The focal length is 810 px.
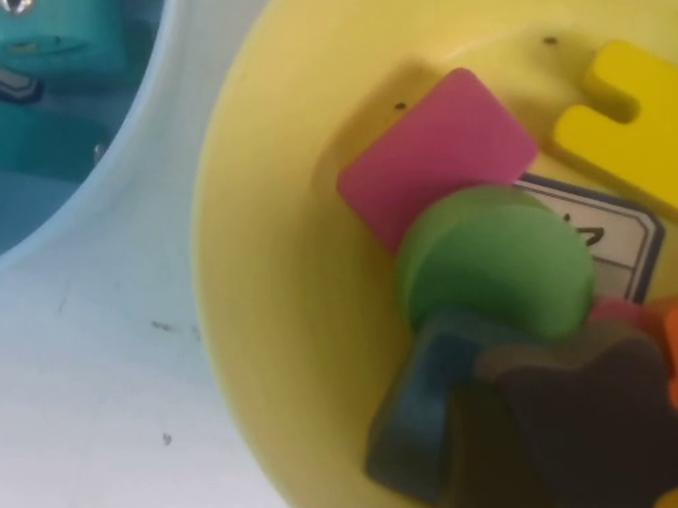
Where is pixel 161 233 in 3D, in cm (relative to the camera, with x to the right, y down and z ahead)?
(-3.8, -0.5, 17.4)

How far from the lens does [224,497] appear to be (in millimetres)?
171

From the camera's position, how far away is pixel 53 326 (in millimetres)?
177

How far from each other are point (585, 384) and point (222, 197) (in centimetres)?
6.4

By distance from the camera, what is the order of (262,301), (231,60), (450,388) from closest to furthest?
(450,388)
(262,301)
(231,60)

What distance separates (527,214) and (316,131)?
0.143ft

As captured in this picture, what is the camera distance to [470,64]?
0.165 meters

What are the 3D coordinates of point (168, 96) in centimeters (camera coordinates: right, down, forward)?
(-3.6, -3.4, 17.4)

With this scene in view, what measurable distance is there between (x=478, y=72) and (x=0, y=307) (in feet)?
0.374

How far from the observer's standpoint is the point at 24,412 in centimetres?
17.7

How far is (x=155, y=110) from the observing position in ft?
0.554

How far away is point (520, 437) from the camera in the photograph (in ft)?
0.316

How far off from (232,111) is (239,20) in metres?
0.049

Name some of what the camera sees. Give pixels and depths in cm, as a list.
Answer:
- yellow bowl [278, 358]: 14.8 cm
- green disc [494, 264]: 14.3 cm
- blue block [427, 399]: 13.2 cm

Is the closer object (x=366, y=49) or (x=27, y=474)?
(x=366, y=49)

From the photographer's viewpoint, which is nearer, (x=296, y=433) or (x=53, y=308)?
(x=296, y=433)

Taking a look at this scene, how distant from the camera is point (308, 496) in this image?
0.426ft

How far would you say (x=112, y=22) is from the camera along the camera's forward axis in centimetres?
15.4
